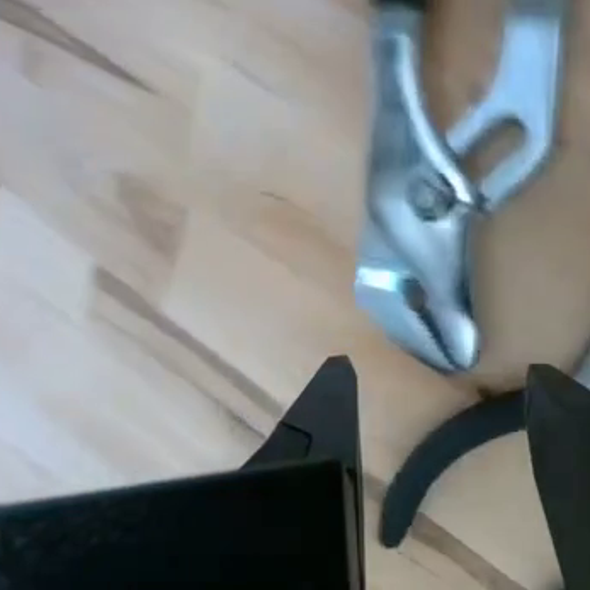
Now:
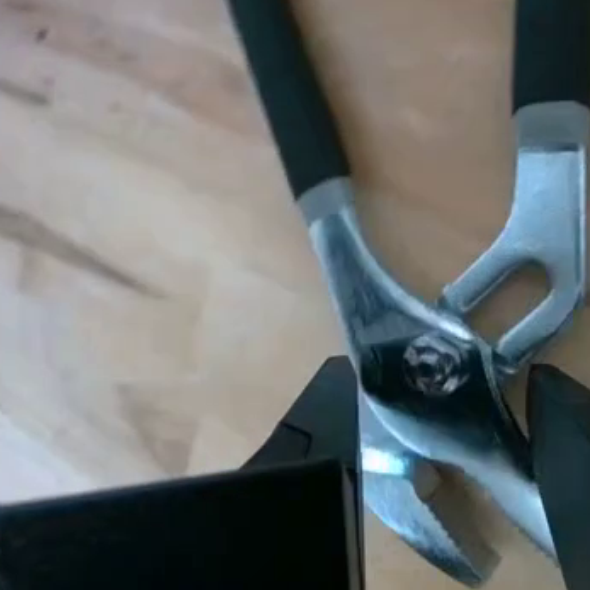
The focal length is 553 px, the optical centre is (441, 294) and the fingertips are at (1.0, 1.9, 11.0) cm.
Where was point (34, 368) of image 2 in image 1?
[40, 153]
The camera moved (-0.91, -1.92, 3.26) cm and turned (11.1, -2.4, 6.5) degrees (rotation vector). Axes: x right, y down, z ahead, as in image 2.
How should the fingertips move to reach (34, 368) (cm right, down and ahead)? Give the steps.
In image 1: (40, 153)
Lens distortion: small
Without the rotation = (40, 153) rotated by (-11.1, 2.4, -6.5) degrees = (76, 307)
Parallax in y = 307 - 368 = -61 px
Pixels from centre = 307 - 294 = 13 px
Depth = (focal length * move down - pixels from centre * move ahead) / parallax = (553 * (-1.92) - 13 * 3.26) / (-61) = (-1061.76 - 42.38) / (-61) = -1104.14 / (-61) = 18.1 cm
Right of the camera ≈ -13.5 cm
Down from the camera ≈ 2.4 cm
From the fingertips = (right, down, depth) - fingertips = (-13.5, 2.4, 18.1) - (1.0, 1.9, 11.0) = (-14.5, 0.5, 7.1) cm
Would closing now pinch that exact spot? no
